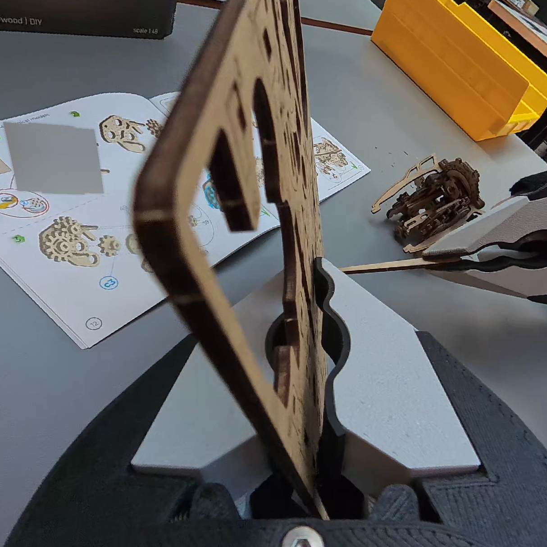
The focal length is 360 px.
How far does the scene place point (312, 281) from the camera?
0.121m

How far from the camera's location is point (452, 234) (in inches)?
8.35

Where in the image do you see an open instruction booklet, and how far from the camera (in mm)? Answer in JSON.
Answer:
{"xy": [68, 239], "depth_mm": 199}

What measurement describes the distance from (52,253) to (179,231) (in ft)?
0.600

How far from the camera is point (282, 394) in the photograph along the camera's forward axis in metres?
0.073

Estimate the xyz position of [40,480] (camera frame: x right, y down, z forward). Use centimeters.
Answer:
(-8.3, 7.5, 13.6)

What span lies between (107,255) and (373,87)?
464 millimetres

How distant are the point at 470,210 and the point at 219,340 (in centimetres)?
30.4

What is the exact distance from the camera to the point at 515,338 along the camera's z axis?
297 mm

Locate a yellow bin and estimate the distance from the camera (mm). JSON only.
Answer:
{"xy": [457, 61], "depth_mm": 548}

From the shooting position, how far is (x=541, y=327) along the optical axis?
12.76 inches

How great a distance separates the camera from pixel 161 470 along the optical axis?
0.213ft

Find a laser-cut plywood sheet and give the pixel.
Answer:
(255, 146)

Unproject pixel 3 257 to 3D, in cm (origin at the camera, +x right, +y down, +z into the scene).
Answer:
(-12.1, -0.6, 18.2)

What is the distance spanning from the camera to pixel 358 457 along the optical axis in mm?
65

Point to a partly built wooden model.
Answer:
(433, 202)

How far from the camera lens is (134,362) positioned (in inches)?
6.81
